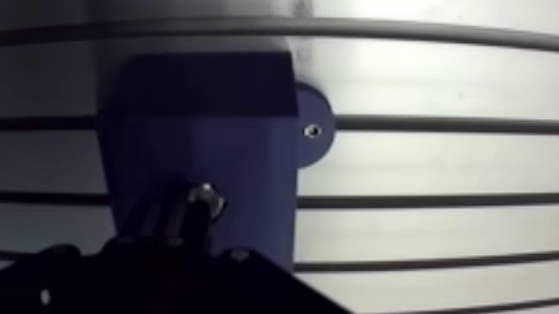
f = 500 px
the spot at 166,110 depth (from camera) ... 0.180 meters.
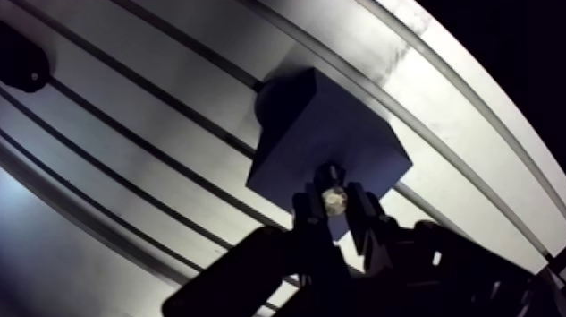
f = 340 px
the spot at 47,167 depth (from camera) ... 0.305 meters.
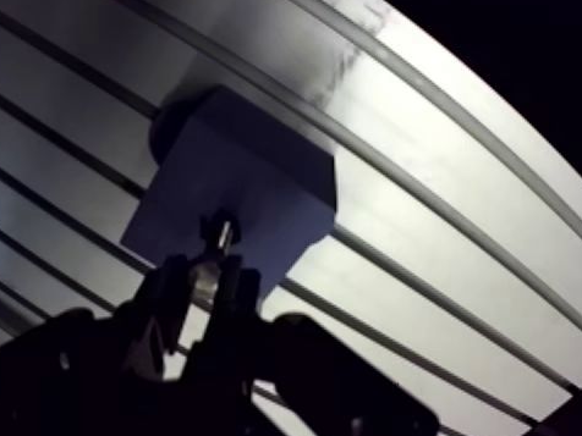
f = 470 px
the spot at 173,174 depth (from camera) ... 0.198 meters.
